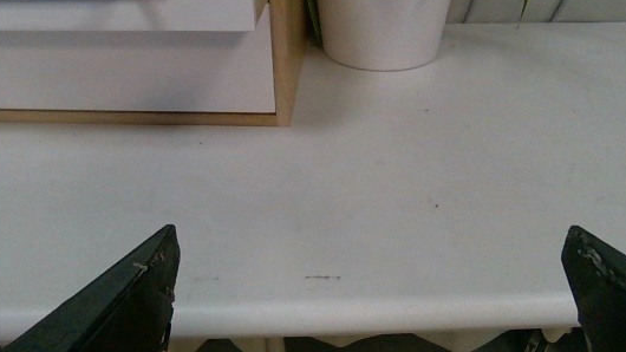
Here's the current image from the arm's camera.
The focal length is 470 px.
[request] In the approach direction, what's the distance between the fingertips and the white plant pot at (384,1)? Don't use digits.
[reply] Forty-one centimetres
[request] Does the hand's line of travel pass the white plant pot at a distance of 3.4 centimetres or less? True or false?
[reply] False
